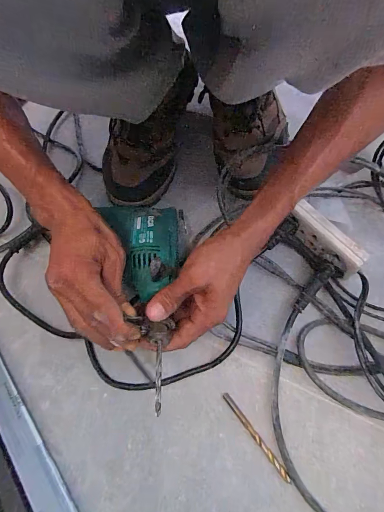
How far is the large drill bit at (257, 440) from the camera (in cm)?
31.5
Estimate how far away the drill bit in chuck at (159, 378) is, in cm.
26.6
